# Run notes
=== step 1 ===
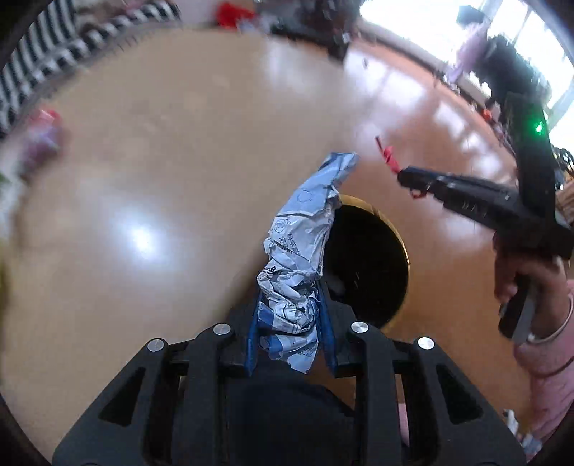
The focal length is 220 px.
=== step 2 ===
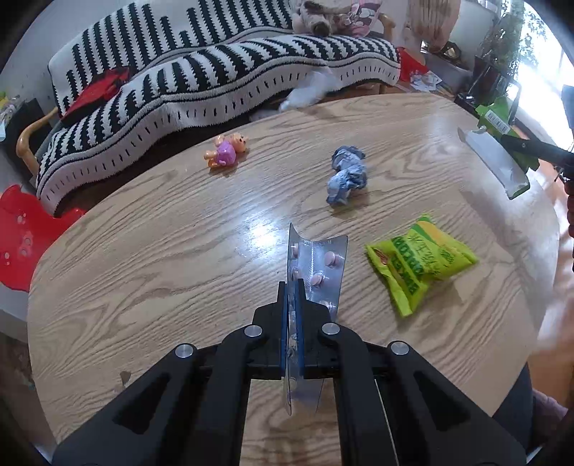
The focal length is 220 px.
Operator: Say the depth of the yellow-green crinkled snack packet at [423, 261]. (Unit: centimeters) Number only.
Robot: 15.3
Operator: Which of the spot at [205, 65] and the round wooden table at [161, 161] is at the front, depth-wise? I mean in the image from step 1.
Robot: round wooden table at [161, 161]
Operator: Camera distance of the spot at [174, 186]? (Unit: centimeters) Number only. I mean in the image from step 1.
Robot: 13.0
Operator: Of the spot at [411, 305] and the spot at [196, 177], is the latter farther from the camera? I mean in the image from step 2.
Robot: yep
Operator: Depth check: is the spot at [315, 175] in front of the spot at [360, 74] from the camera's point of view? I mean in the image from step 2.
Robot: yep
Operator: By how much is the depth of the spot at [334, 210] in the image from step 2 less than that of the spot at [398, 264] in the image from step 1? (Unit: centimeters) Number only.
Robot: 14.5
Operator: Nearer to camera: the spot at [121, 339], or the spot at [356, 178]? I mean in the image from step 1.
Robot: spot at [121, 339]
